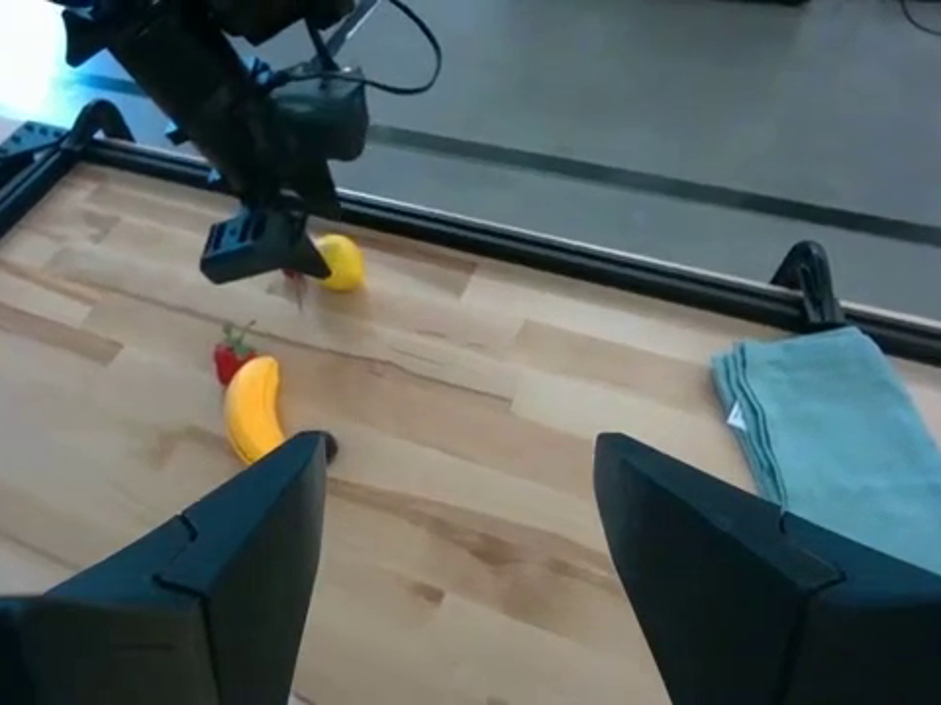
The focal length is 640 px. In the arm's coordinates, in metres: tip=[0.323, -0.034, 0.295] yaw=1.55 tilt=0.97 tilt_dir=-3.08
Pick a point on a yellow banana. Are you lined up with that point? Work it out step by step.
Yellow banana: at (251, 420)
Spot straight below the gripper: (502, 687)
Error right in the picture ≈ -0.161 m
Error up in the picture ≈ 0.164 m
Picture right, in the arm's axes = (cos(yaw), sin(yaw)) = (cos(1.55), sin(1.55)) = (0.021, 1.000)
Picture up, in the arm's axes = (-sin(yaw), cos(yaw)) = (-1.000, 0.021)
Move = error right × picture right + error up × picture up = -0.161 × (0.021, 1.000) + 0.164 × (-1.000, 0.021) = (-0.167, -0.158) m
Goal = tip + move = (0.323, -0.034) + (-0.167, -0.158) = (0.156, -0.192) m
Length of the move = √((-0.167)² + (-0.158)²) = 0.230 m
Lined up (within 0.02 m)? 0.230 ≥ 0.02, so no
